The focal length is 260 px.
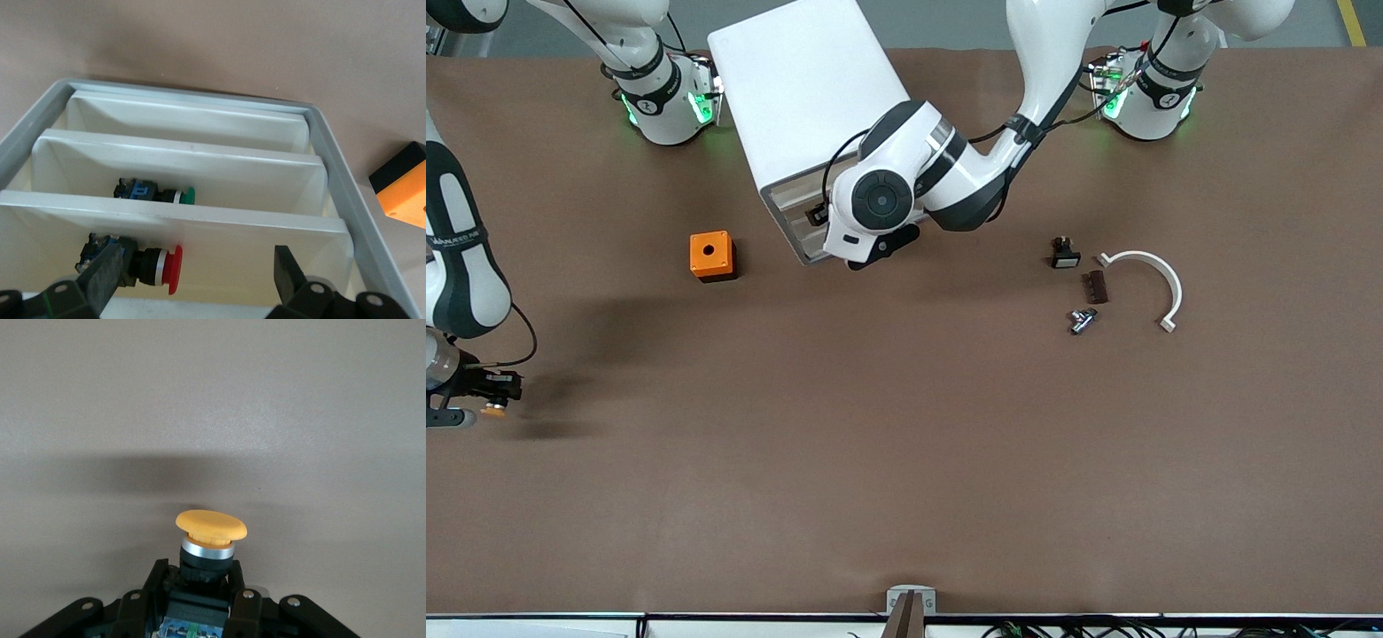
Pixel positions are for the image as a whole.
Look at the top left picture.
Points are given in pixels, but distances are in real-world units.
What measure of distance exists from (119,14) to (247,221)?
8.58 inches

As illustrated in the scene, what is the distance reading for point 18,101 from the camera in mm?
314

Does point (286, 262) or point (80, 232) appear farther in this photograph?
point (80, 232)

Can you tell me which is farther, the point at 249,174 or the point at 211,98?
the point at 211,98

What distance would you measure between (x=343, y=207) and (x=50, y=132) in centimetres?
25.1

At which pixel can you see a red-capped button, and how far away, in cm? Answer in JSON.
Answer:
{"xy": [140, 264], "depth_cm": 20.4}

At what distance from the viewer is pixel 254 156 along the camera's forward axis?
0.230 m

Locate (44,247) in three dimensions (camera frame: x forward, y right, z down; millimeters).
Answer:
(214, -143, 72)

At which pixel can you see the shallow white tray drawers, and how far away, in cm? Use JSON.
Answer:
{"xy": [187, 167], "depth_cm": 24.5}

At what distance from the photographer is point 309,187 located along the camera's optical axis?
24.3cm

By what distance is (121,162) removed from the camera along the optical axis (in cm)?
24.5

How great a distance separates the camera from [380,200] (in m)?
0.339

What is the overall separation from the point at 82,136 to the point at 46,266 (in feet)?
0.385

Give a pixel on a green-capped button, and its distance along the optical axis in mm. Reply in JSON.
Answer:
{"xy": [157, 194], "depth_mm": 259}

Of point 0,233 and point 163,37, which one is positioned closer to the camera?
point 0,233

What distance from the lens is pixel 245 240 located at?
0.200 meters

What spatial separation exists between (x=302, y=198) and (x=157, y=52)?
0.205m

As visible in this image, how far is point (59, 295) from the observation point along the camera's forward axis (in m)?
0.099

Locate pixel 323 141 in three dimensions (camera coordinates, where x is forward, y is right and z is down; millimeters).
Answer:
(244, 102, -20)

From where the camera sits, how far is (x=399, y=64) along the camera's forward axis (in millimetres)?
251
